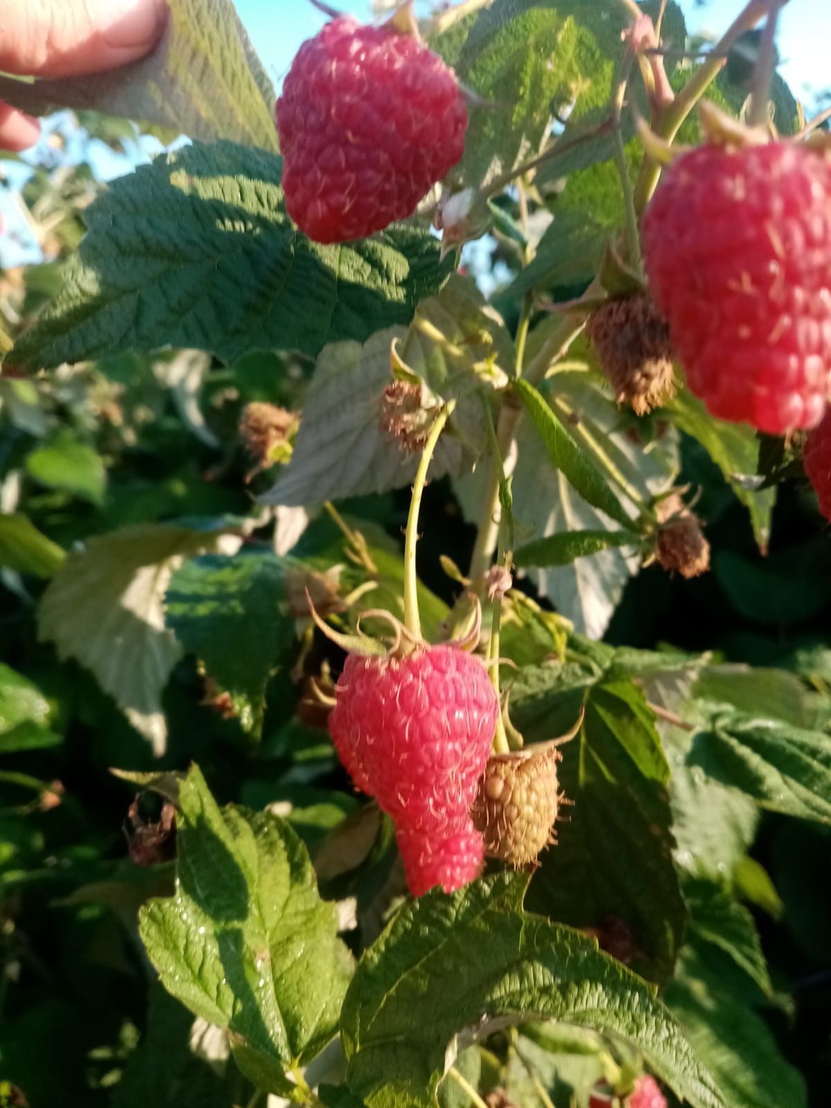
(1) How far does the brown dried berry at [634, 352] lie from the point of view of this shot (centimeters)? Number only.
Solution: 16.3
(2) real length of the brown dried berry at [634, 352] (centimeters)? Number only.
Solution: 1.4
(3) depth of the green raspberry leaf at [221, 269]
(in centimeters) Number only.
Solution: 18.1
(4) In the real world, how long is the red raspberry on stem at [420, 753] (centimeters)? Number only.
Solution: 3.2
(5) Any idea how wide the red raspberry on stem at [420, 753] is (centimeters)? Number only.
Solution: 2.0
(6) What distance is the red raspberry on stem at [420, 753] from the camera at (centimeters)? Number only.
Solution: 17.0
